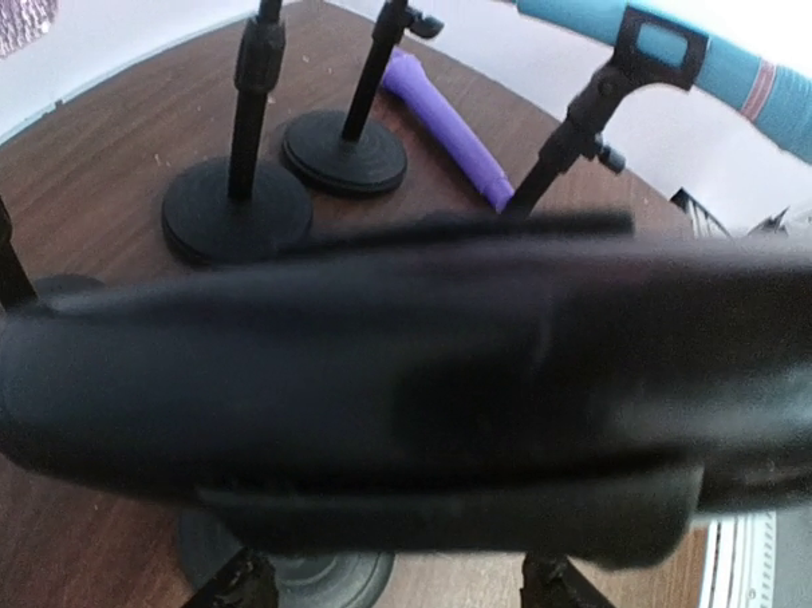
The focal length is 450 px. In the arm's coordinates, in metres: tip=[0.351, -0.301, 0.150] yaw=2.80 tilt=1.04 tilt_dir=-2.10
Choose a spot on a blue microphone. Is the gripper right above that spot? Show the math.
Blue microphone: pixel (745, 81)
Where the gripper would land: (319, 583)
Offset right in the picture ≈ 0.147 m
Offset up in the picture ≈ 0.180 m
Picture right, in the arm's axes = (cos(yaw), sin(yaw)) = (cos(2.80), sin(2.80)) = (-0.942, 0.335)
Picture up, in the arm's axes = (-sin(yaw), cos(yaw)) = (-0.335, -0.942)
Move = offset right × picture right + offset up × picture up = 0.147 × (-0.942, 0.335) + 0.180 × (-0.335, -0.942) = (-0.199, -0.120) m
New position = tip + move = (0.351, -0.301) + (-0.199, -0.120) = (0.152, -0.421) m
Length of the move = √((-0.199)² + (-0.120)²) = 0.232 m
Lined up (within 0.02 m)? 0.232 ≥ 0.02, so no
